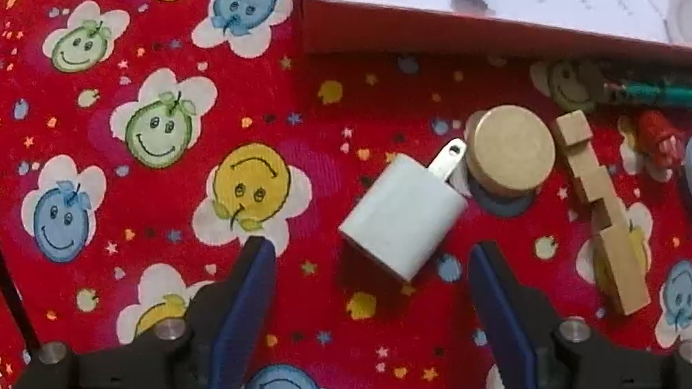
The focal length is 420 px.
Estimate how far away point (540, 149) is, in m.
0.135
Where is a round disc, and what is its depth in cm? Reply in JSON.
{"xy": [511, 142], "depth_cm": 13.5}
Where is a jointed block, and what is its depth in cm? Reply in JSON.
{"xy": [604, 211], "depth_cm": 13.0}
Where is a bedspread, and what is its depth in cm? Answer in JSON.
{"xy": [124, 53], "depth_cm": 14.7}
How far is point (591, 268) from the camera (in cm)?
13.2
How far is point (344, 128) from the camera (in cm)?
14.4
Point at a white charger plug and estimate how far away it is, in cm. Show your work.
Pixel: (403, 215)
Edge pixels: (382, 172), (451, 227)
Size in the image = sqrt((451 - 382)**2 + (227 - 172)**2) = 88 px
Physical size ~ 2.5 cm
Distance from the camera = focal length * physical size / size in the image = 420 * 2.5 / 88 = 11.9 cm
